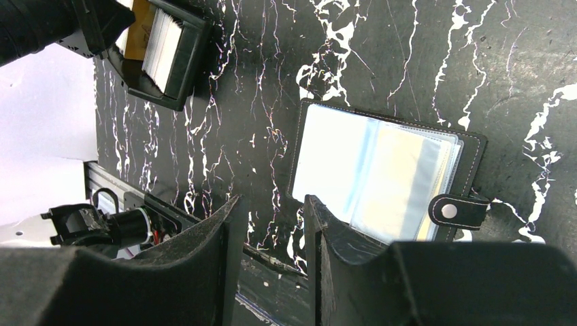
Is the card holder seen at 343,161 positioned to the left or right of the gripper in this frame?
right
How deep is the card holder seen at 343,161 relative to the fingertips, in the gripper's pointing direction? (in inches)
3.5 in
